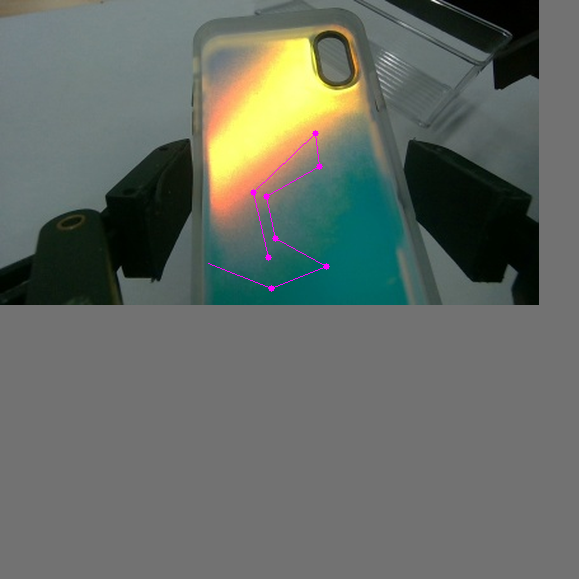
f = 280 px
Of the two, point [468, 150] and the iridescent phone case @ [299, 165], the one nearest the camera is the iridescent phone case @ [299, 165].
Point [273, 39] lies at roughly 0.107 metres from the camera.
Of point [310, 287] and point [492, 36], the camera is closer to point [310, 287].
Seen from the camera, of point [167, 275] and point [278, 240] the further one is point [167, 275].
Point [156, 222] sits 0.070 metres from the camera.
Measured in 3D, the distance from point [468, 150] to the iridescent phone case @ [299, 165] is 0.245 metres.
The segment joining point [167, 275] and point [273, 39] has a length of 0.132 metres.
